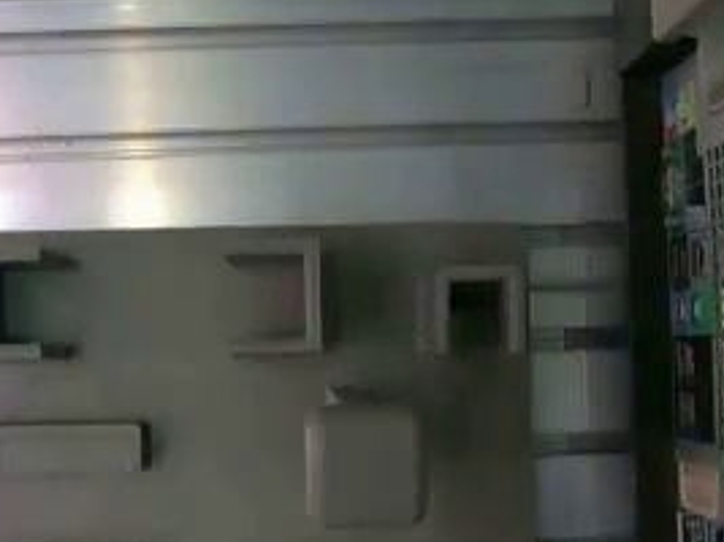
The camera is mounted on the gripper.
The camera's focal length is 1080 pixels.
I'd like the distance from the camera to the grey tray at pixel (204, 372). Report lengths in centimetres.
39.5 centimetres

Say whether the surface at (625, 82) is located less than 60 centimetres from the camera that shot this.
Yes

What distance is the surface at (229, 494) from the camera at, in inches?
15.5 inches

